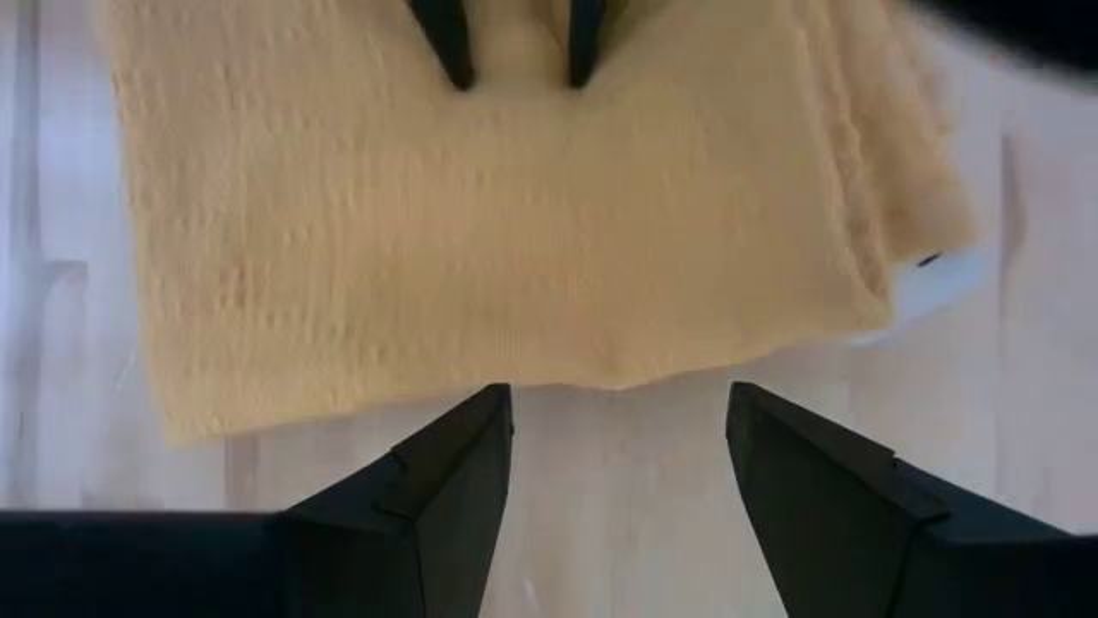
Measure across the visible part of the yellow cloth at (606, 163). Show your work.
Real size ~ 26.5 cm
Edge pixels: (133, 221), (939, 123)
Size in pixels = sqrt((939 - 133)**2 + (221 - 123)**2) = 812 px
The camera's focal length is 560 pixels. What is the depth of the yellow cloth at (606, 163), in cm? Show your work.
Distance from the camera = focal length * real size / size in pixels = 560 * 26.5 / 812 = 18.3 cm
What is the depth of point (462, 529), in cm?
7.4
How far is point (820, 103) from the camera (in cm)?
16.9
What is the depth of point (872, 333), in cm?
17.0
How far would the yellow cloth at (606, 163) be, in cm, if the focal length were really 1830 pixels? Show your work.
Distance from the camera = focal length * real size / size in pixels = 1830 * 26.5 / 812 = 59.7 cm
